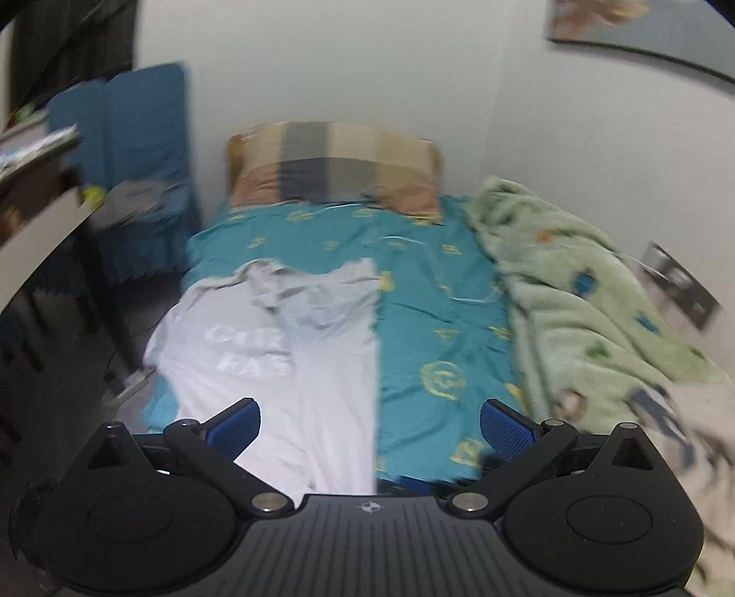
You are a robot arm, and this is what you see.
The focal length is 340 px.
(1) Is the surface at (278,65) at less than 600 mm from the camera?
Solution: no
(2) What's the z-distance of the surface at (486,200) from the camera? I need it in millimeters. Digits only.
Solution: 1040
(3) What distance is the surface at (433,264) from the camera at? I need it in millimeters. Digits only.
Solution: 912
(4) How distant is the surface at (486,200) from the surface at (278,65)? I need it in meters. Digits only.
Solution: 0.957
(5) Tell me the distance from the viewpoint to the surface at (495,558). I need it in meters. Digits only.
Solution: 0.043
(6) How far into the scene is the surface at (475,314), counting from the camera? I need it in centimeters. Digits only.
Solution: 76.7
